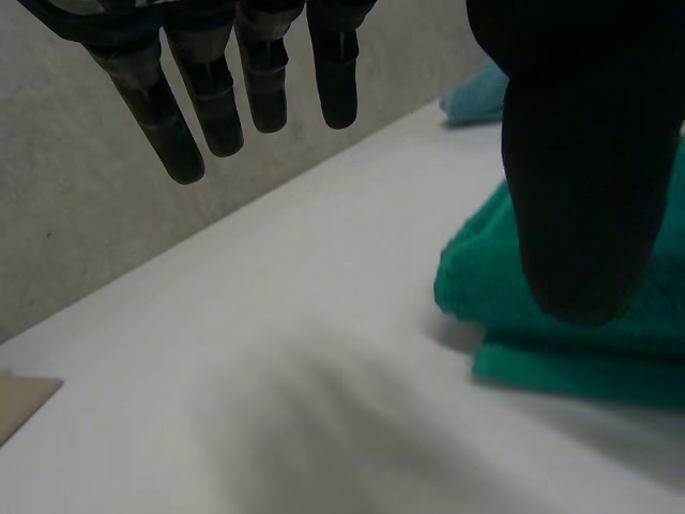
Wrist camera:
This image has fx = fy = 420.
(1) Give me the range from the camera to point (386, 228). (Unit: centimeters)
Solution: 40.5 centimetres
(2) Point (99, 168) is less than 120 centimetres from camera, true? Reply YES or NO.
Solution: YES
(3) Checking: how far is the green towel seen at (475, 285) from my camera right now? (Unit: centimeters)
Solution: 21.0 centimetres
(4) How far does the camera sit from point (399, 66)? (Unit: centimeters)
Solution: 85.3 centimetres
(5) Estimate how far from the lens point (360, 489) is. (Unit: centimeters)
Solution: 18.3 centimetres
